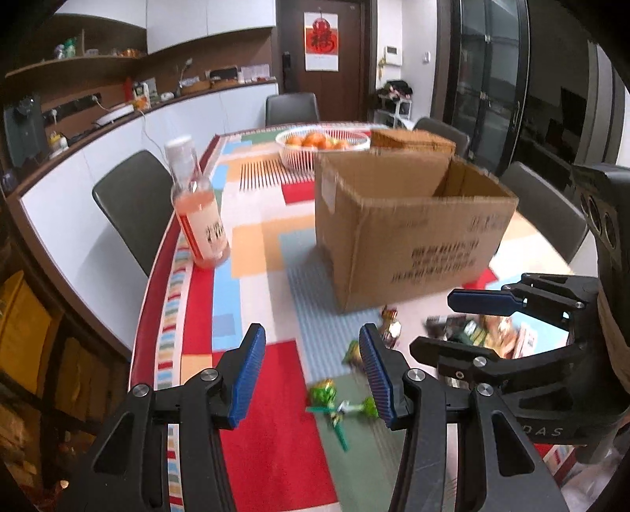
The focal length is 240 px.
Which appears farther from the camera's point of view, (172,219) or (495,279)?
(172,219)

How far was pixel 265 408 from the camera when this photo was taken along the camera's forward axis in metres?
0.21

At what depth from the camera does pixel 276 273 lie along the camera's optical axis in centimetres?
34.0

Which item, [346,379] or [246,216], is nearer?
[346,379]

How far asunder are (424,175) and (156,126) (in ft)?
5.55

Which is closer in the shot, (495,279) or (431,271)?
(431,271)

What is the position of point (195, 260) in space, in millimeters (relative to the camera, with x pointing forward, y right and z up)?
(340, -178, 12)

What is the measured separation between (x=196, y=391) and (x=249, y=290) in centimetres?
25.4

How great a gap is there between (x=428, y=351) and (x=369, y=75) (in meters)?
2.59

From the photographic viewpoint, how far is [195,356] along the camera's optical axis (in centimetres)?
24.5

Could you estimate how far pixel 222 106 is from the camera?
58.57 inches

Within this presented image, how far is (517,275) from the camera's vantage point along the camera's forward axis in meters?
0.33

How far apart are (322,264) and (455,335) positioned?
0.21 metres

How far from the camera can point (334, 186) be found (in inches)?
8.69

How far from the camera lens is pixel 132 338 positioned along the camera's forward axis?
0.84 meters

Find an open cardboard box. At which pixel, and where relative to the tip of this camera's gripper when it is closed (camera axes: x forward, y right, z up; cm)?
(410, 232), offset (7.9, 9.0, 6.7)

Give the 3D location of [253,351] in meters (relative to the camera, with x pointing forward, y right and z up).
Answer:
(0.100, -0.026, -0.037)

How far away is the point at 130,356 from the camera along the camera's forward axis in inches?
32.46
